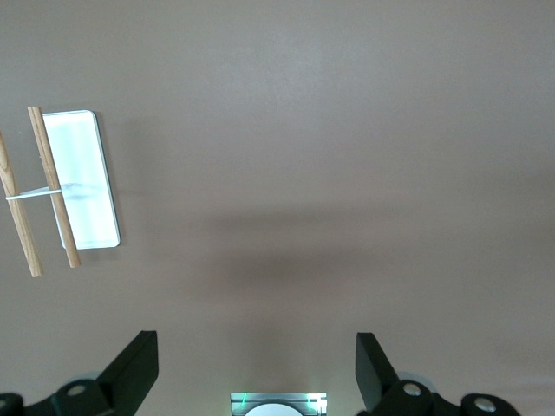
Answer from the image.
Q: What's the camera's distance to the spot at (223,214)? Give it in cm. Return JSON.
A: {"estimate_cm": 60.3}
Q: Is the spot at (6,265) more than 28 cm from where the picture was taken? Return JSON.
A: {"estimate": true}
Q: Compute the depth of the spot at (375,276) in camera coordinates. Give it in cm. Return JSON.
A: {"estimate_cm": 62.2}
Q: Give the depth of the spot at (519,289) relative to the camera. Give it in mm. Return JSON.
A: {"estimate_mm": 616}
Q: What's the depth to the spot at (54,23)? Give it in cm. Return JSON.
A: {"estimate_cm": 53.2}
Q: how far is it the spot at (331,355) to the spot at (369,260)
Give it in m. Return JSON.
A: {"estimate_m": 0.215}
